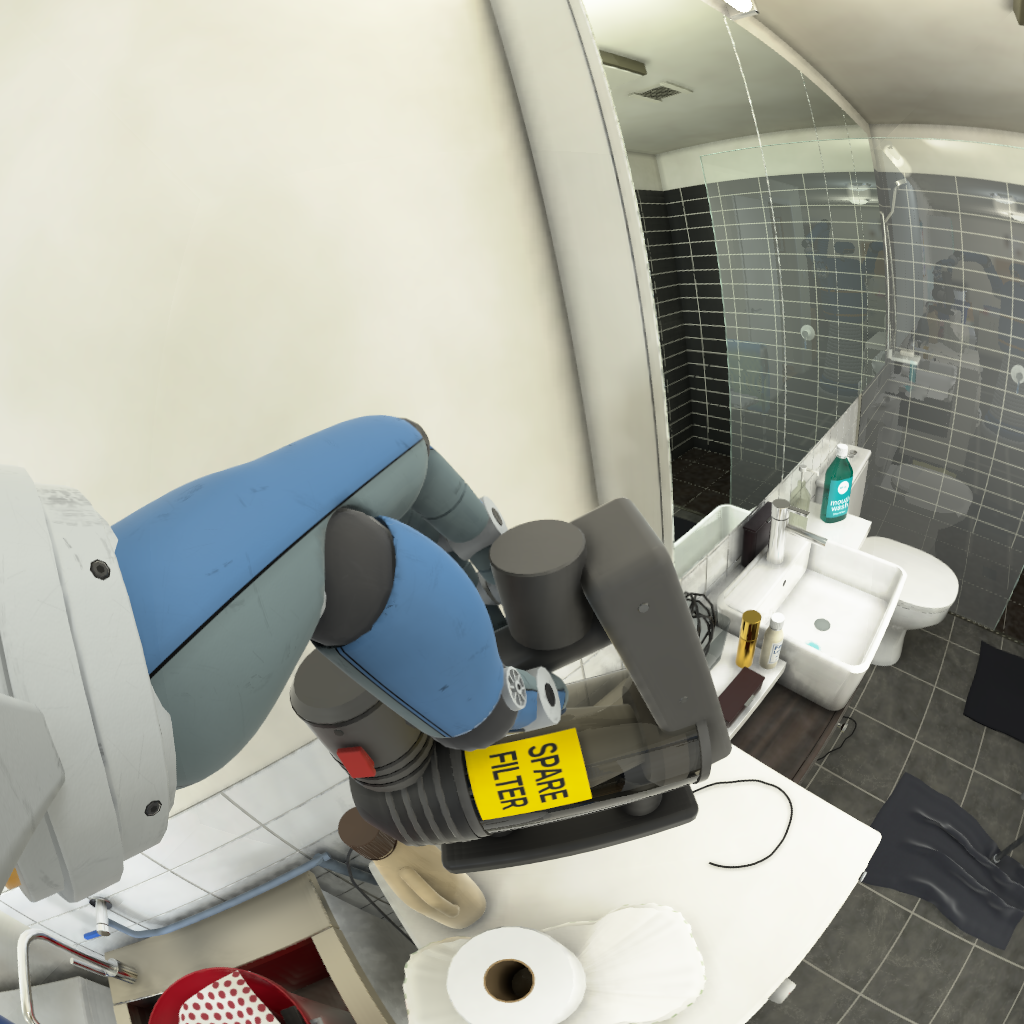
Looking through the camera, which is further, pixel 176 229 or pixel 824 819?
pixel 824 819

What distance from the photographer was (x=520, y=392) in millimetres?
558

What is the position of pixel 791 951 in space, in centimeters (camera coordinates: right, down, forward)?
(36.9, 58.0, 32.5)

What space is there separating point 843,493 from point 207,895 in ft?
5.67

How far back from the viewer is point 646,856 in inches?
20.75

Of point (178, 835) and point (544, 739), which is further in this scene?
point (178, 835)

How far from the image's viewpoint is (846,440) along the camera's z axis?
1557 millimetres

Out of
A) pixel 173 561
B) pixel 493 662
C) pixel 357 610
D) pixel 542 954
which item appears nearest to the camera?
pixel 173 561

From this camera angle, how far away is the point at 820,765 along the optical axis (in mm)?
1205

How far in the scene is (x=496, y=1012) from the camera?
203 millimetres

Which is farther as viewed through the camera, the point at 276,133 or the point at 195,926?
the point at 195,926

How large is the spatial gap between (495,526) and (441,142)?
1.468ft

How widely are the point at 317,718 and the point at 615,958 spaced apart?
40.3cm

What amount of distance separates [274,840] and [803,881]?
0.78 meters

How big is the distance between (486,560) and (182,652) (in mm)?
193

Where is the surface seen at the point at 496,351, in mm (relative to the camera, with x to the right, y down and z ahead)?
(-18, -189, 520)

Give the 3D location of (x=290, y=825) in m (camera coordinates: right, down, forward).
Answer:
(-0.333, 0.471, 0.525)

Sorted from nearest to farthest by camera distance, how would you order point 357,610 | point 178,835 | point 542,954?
point 357,610 → point 542,954 → point 178,835

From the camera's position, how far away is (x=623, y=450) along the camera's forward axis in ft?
1.96

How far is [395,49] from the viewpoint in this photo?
1.029 feet

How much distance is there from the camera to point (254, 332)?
1.180 ft

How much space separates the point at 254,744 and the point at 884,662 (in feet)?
7.05

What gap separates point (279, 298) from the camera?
1.191 feet
